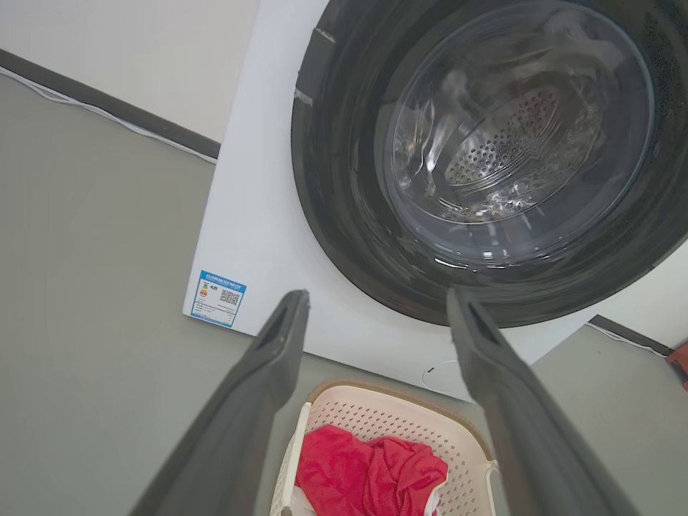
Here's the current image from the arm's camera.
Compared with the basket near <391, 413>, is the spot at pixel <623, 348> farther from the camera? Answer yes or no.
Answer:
Yes.
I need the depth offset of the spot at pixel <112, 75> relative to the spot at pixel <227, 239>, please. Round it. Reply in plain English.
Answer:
Relative to the camera, the spot at pixel <112, 75> is deeper than the spot at pixel <227, 239> by 24 inches.
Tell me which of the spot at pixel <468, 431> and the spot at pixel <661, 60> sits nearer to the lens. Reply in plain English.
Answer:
Of the two, the spot at pixel <468, 431> and the spot at pixel <661, 60>, the one nearest the camera is the spot at pixel <661, 60>.
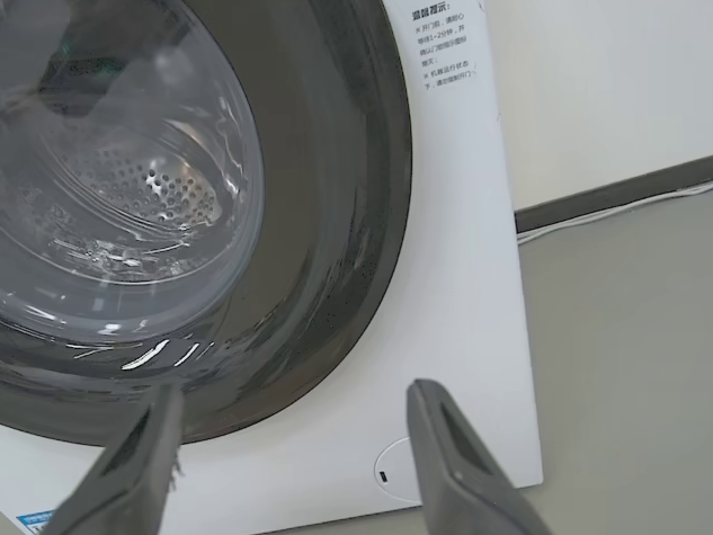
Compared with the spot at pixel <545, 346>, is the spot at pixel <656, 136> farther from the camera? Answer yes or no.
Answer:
Yes.
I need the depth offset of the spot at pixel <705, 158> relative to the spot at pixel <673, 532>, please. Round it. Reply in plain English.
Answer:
Relative to the camera, the spot at pixel <705, 158> is deeper than the spot at pixel <673, 532> by 22 inches.
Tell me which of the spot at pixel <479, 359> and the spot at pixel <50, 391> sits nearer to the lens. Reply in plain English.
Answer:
Of the two, the spot at pixel <479, 359> and the spot at pixel <50, 391>, the one nearest the camera is the spot at pixel <50, 391>.
